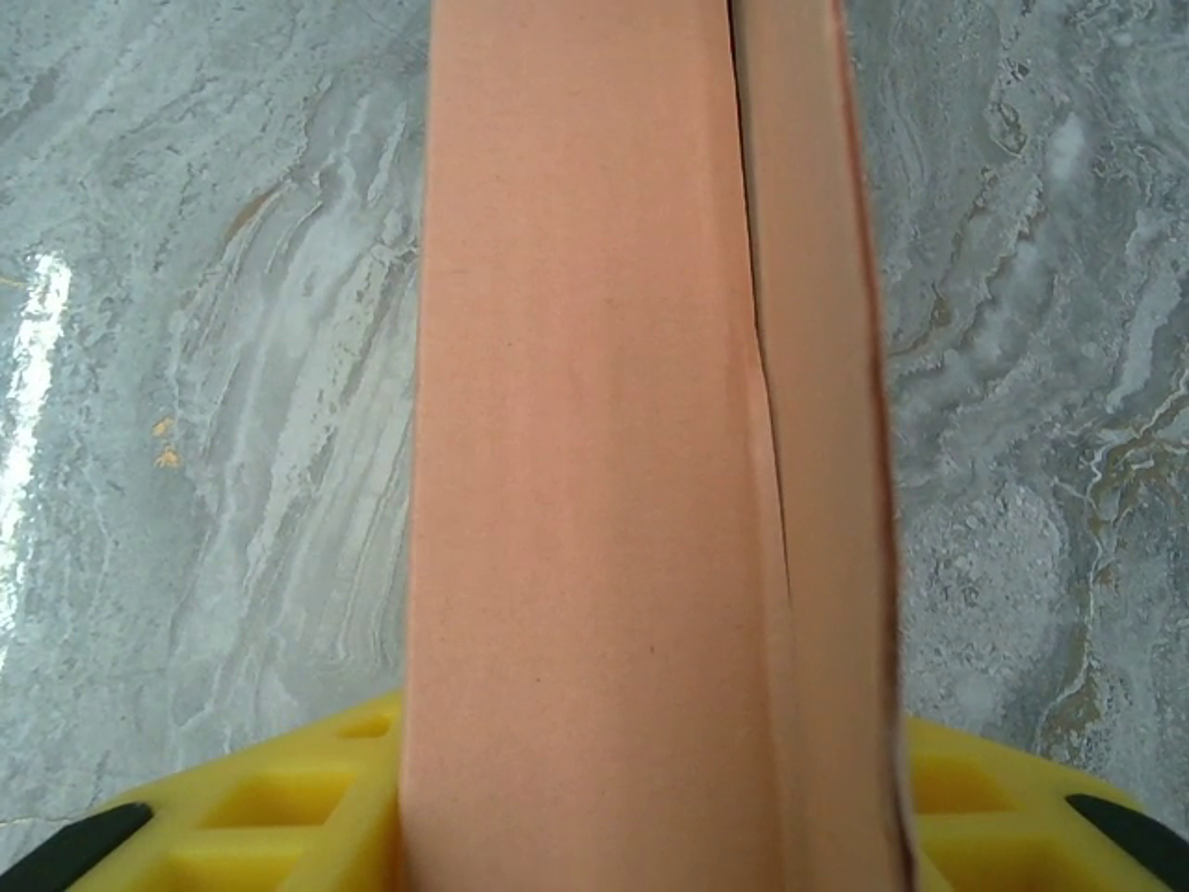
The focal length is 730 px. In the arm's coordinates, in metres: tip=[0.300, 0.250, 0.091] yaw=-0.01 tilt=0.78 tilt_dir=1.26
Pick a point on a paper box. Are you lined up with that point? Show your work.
Paper box: at (614, 465)
Spot straight below the gripper: (605, 721)
Error right in the picture ≈ -0.007 m
Error up in the picture ≈ 0.026 m
Picture right, in the arm's axes = (cos(yaw), sin(yaw)) = (cos(-0.01), sin(-0.01)) = (1.000, -0.010)
Picture up, in the arm's axes = (-sin(yaw), cos(yaw)) = (0.010, 1.000)
Move = error right × picture right + error up × picture up = -0.007 × (1.000, -0.010) + 0.026 × (0.010, 1.000) = (-0.007, 0.026) m
New position = tip + move = (0.300, 0.250) + (-0.007, 0.026) = (0.293, 0.276) m
Length of the move = √((-0.007)² + 0.026²) = 0.027 m
Lined up (within 0.02 m)? 0.027 ≥ 0.02, so no
